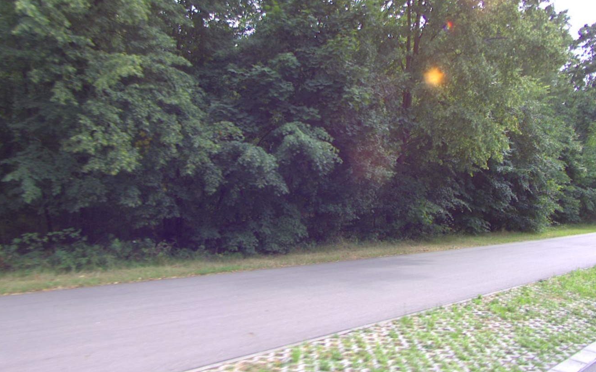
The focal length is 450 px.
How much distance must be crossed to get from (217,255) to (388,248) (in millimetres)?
5558

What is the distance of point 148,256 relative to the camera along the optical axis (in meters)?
9.56

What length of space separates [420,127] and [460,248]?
14.3 feet

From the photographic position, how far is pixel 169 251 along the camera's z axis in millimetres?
11228

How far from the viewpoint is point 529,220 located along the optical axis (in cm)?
2485

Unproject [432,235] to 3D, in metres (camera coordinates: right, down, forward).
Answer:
(5.22, 1.89, 18.12)

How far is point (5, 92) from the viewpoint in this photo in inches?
470

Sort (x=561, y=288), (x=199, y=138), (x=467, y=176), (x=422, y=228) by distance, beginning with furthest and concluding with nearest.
(x=467, y=176) > (x=422, y=228) > (x=199, y=138) > (x=561, y=288)

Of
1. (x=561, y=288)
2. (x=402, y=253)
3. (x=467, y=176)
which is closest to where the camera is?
(x=561, y=288)

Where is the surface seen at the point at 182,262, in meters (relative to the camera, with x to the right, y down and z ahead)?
(-2.52, 1.61, 9.54)

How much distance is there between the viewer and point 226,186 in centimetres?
1208

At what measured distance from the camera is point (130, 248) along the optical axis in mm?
9828

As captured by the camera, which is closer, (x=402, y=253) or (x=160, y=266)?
(x=160, y=266)

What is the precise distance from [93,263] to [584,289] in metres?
8.98

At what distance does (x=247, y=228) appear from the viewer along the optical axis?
11921mm

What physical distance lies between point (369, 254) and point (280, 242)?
2403 millimetres

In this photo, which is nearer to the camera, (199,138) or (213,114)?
(199,138)

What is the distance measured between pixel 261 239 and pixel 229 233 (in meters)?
1.05

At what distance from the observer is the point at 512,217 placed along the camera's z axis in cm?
2507

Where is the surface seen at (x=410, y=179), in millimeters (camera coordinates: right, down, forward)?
(4113, -221, 17152)

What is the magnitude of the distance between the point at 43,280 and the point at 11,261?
1.69 metres

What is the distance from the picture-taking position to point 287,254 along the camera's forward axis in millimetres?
11706

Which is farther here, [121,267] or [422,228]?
[422,228]
